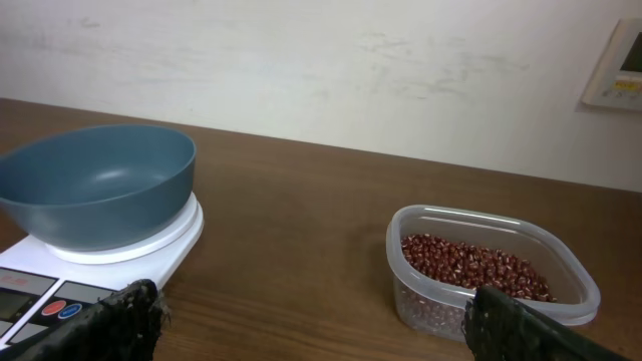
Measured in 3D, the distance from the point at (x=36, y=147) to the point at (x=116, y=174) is 78 millimeters.
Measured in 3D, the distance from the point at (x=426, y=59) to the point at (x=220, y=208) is 402 millimeters.
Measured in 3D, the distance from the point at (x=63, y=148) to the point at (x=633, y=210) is 800 millimeters.
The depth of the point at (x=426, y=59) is 534 millimeters.
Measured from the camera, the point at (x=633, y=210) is 517 millimeters away.
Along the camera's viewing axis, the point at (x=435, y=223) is 329 millimeters out.
